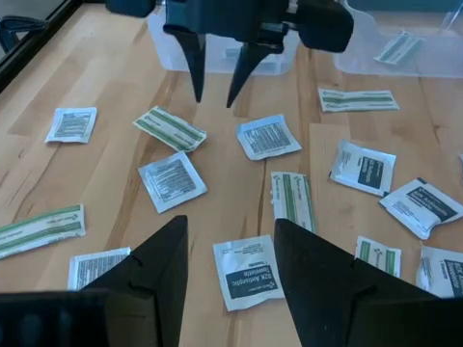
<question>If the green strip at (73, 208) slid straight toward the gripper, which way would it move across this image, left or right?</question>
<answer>right</answer>
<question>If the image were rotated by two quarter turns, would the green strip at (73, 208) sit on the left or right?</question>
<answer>right</answer>
